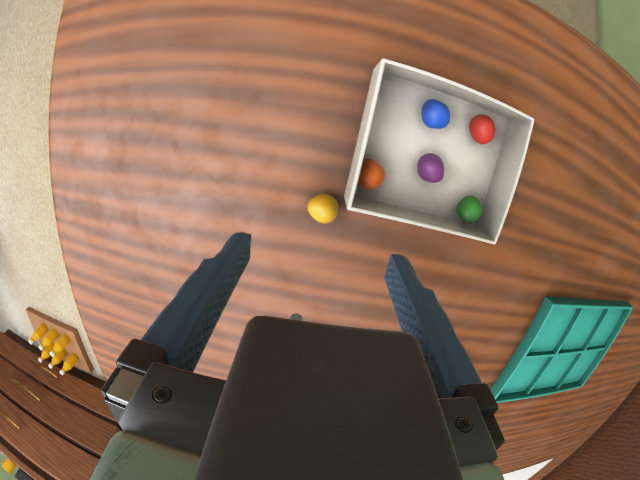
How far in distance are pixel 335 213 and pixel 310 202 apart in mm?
22

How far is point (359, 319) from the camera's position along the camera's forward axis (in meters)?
0.290

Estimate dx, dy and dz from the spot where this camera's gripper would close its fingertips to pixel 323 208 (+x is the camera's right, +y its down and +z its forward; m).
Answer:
(0.003, -0.034, 0.056)

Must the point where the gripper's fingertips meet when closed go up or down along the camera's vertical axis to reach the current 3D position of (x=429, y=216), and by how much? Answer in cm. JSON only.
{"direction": "up", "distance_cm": 2.9}

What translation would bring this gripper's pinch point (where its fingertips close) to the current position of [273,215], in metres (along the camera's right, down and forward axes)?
(-0.040, -0.031, 0.082)

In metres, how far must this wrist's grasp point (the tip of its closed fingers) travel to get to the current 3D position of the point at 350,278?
0.111

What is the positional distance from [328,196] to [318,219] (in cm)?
2.0

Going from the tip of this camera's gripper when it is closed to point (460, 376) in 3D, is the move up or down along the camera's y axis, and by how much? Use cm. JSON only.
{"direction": "down", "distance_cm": 3.4}

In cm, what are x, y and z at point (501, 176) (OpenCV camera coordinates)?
(15.5, -5.4, 21.2)

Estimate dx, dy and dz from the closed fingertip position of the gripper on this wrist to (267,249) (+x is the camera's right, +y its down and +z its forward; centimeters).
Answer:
(-4.8, -0.1, 9.4)

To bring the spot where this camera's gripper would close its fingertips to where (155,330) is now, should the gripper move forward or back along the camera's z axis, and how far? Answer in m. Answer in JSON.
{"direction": "back", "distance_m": 0.089}

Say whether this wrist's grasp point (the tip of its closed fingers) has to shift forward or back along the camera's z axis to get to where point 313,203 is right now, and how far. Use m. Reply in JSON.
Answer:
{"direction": "forward", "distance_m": 0.059}

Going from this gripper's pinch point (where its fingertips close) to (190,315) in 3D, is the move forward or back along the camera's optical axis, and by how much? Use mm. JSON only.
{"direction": "back", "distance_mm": 78}

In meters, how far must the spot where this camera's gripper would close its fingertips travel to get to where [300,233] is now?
0.090

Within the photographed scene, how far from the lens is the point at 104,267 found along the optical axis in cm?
27.9

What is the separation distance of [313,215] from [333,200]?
0.020 m

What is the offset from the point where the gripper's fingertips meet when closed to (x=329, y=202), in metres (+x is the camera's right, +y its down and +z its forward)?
(0.008, -0.039, 0.058)

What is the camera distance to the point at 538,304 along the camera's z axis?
283mm

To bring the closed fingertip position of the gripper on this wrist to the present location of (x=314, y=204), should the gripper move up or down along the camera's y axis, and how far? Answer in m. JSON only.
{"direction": "up", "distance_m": 0.037}

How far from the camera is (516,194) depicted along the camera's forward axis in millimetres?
234
